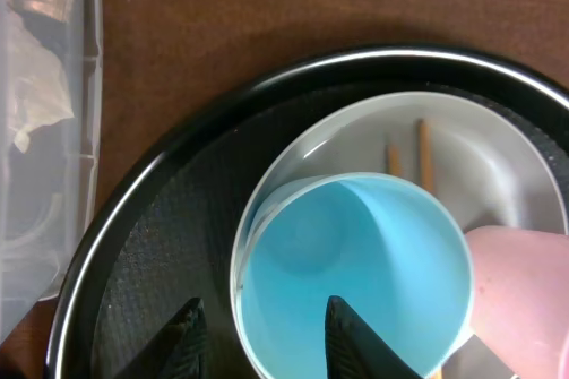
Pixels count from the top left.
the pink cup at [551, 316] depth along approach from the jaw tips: 1.1 inches
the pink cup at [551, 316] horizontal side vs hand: right
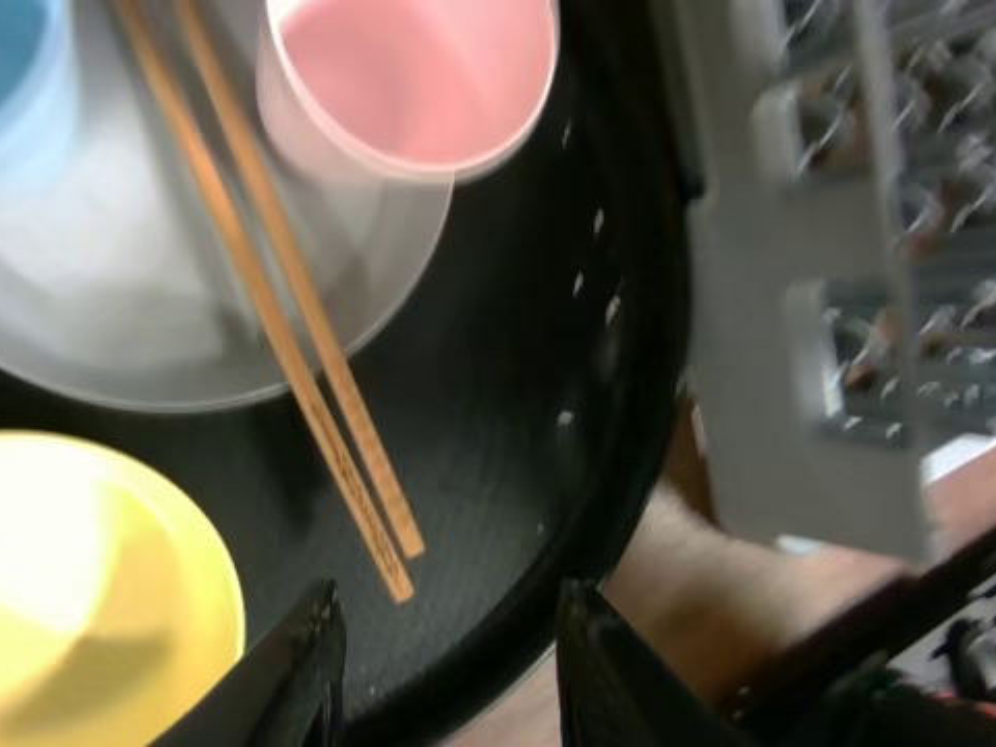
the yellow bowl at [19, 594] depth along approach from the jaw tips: 3.6 inches
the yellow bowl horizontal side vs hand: left
